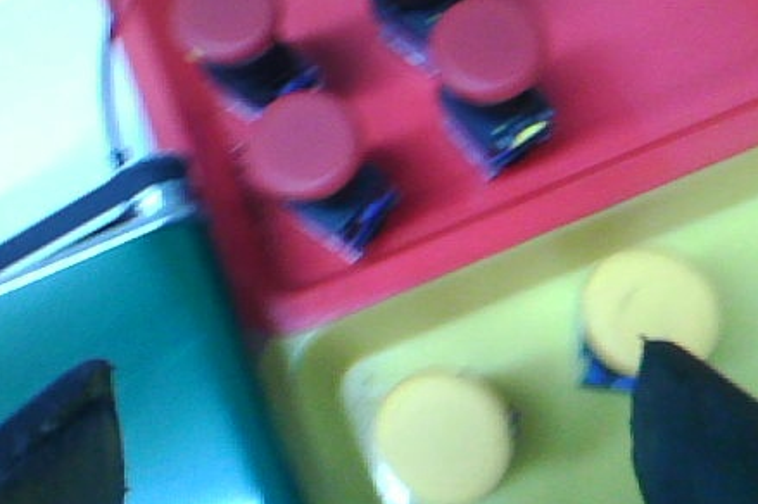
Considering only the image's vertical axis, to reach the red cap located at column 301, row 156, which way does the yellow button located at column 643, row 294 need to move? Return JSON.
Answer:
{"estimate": "up"}
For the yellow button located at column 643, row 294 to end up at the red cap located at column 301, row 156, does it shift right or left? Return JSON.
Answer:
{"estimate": "left"}
